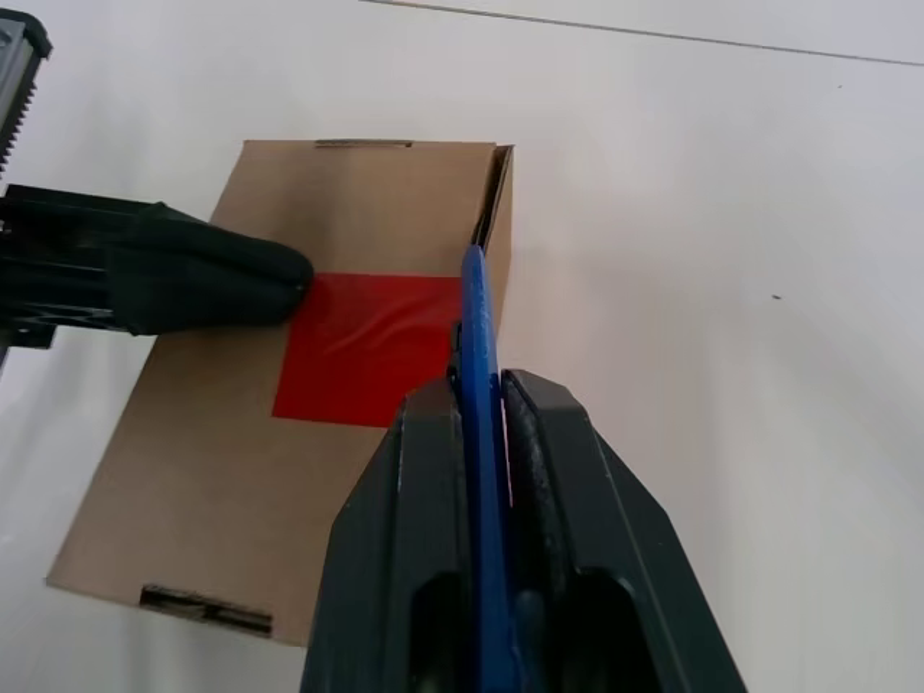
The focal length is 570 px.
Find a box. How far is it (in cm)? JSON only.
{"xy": [212, 501], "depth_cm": 13.5}
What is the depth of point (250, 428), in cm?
14.3
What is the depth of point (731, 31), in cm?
27.2
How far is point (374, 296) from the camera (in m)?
0.16
